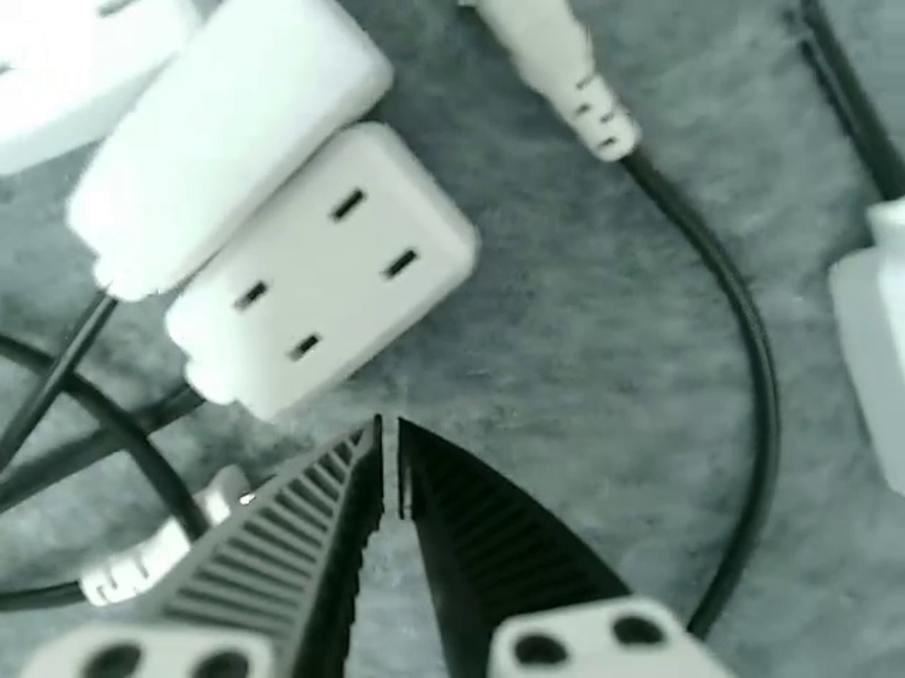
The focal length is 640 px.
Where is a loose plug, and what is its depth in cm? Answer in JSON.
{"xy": [559, 64], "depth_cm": 9.2}
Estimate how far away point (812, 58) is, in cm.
9.4
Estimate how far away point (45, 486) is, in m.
0.125
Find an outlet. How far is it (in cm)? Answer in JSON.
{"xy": [334, 270], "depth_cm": 9.5}
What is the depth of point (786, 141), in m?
0.097
